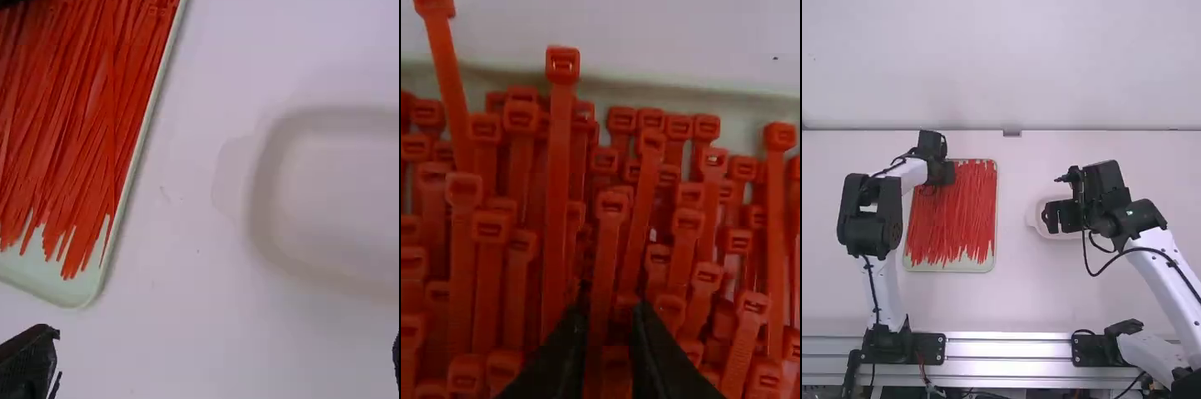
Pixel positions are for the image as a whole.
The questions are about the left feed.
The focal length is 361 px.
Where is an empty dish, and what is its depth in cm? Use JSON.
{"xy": [370, 207], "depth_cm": 27.6}
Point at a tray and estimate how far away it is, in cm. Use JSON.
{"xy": [67, 283], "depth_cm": 34.0}
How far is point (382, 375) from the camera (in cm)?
26.4
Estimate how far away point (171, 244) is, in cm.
31.8
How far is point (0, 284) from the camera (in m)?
0.36
